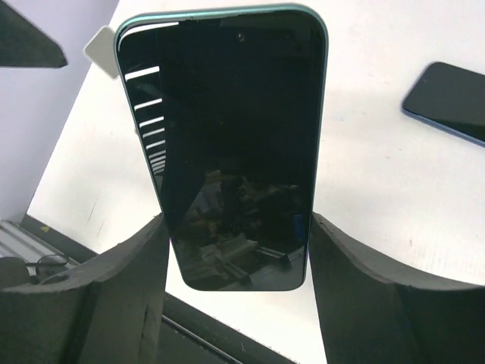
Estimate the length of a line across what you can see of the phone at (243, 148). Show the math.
True span ≈ 7.0 cm
Opposite edges: (144, 151), (317, 147)
Span in the image = sqrt((317 - 144)^2 + (151 - 147)^2) = 173 px
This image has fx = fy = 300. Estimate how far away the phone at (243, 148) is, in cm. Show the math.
Depth = focal length * true span / span in the image = 300 * 7.0 / 173 = 12.1 cm
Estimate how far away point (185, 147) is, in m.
0.12
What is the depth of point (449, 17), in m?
0.36
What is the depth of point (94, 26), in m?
0.75
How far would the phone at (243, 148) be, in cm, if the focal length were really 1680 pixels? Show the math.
Depth = focal length * true span / span in the image = 1680 * 7.0 / 173 = 68.0 cm
